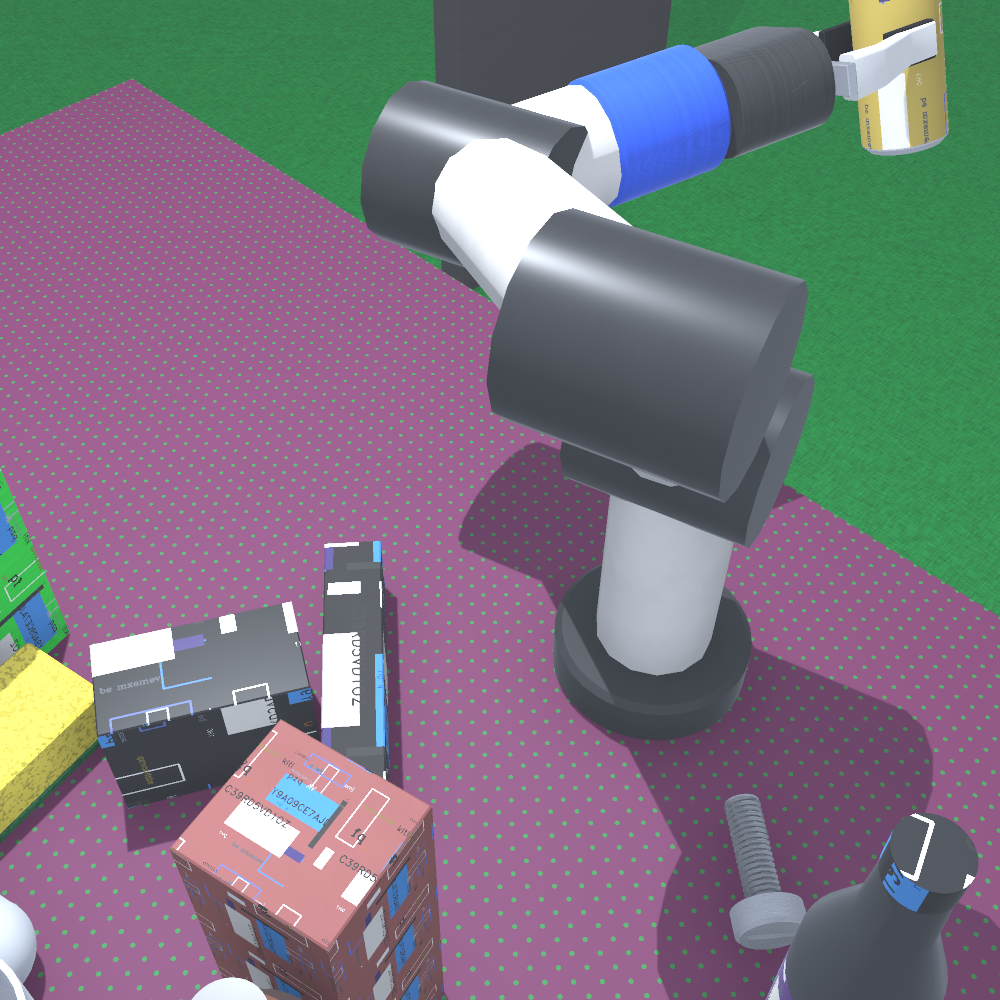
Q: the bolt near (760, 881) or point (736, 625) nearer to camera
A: the bolt near (760, 881)
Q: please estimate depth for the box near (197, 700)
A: 645 mm
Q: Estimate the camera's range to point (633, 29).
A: 2366 mm
